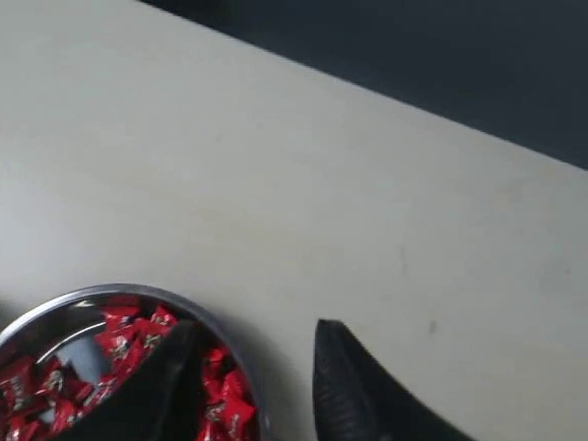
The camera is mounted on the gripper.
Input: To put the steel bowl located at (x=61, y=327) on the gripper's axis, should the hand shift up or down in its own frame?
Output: down
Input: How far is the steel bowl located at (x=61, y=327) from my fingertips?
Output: 31.3 cm
